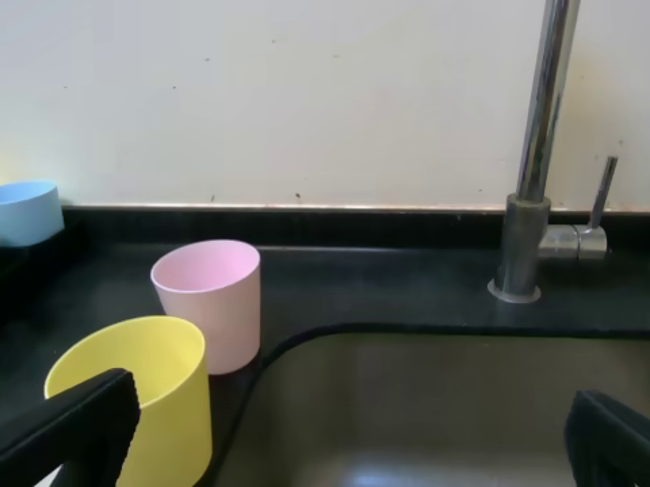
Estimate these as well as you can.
Scanning the photo from top to bottom, which of the tap or the pink cup at (209, 303) would you reach last? -> the pink cup
After rotating the frame by 180°, which direction from the tap, left or right, would you look to find the pink cup at (209, 303)? -> right
With scissors working down from the picture's top, which of the tap or the pink cup at (209, 303) do they reach first? -> the tap
To slide the tap until it touches the yellow cup at (175, 430), which way, left or right, must the tap be pushed as seen in the image? -> left
If this were one lens of a stereo pair, which would show the larger disparity between left and right images: the tap or the yellow cup at (175, 430)? -> the yellow cup
